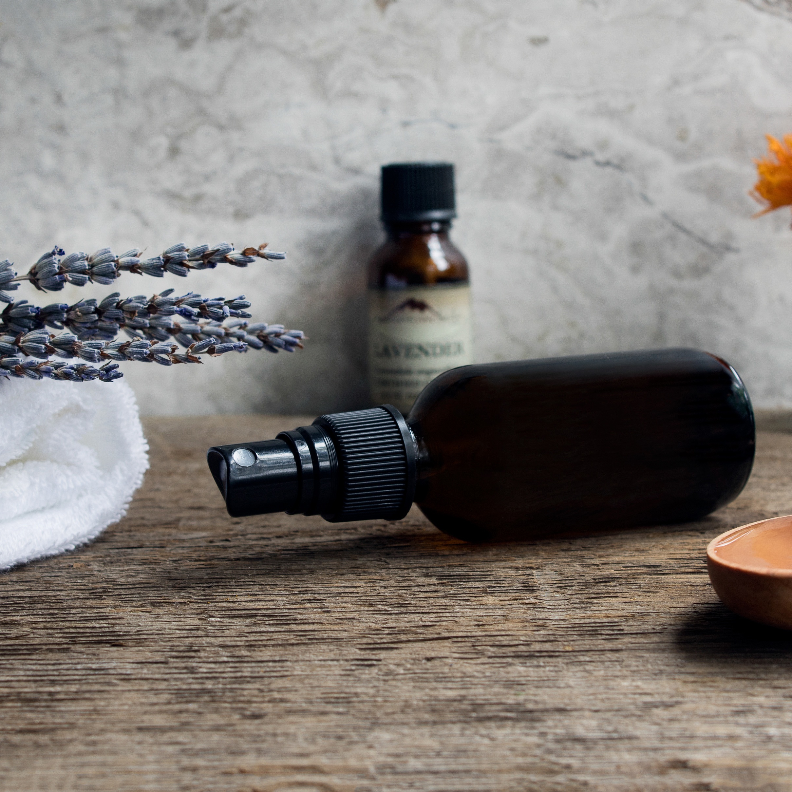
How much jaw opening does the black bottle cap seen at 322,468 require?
To fit around the black bottle cap seen at 322,468, the fingers should spread 0.9 in.
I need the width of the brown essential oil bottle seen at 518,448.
To fit around the brown essential oil bottle seen at 518,448, the fingers should spread 1.5 in.
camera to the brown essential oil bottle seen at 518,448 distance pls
The distance between the lens and the brown essential oil bottle seen at 518,448 is 10.4 in.
